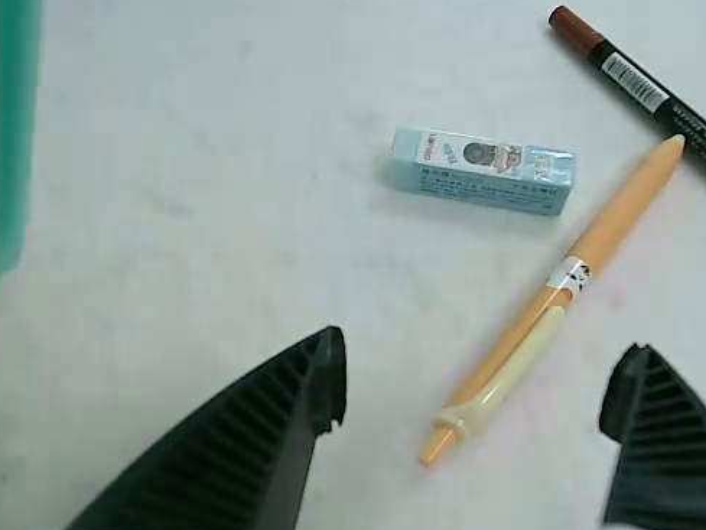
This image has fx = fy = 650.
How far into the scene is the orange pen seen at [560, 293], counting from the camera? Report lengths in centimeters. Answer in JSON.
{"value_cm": 17.8}
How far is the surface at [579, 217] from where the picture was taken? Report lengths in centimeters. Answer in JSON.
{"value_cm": 19.8}
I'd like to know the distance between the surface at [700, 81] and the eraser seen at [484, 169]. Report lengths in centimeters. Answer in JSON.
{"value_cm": 9.5}
